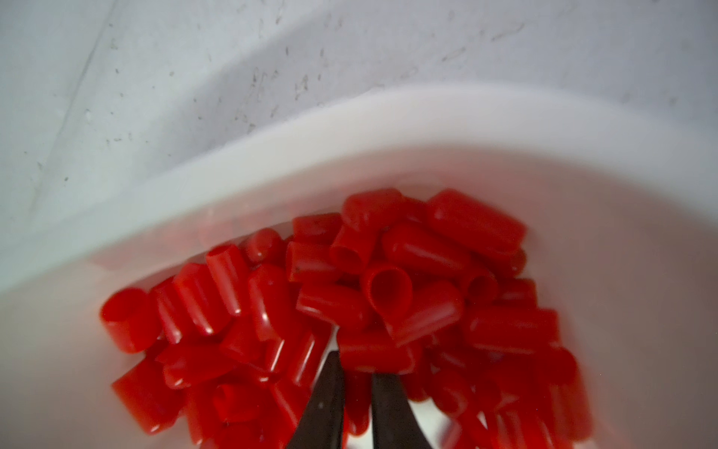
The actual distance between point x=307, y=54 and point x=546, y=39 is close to 8cm.
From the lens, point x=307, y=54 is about 9cm away.
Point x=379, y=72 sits 9cm from the camera.
